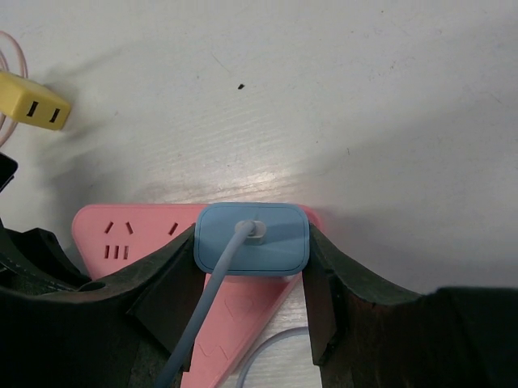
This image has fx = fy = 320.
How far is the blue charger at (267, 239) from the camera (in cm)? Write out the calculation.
True size ≈ 4.3 cm
Edges: (195, 239), (308, 239)
Apparent size = 308 - 195 = 113 px
Depth = focal length · true size / apparent size = 320 · 4.3 / 113 = 12.2 cm
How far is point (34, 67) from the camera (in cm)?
27.3
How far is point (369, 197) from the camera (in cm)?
18.4
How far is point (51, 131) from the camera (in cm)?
26.3
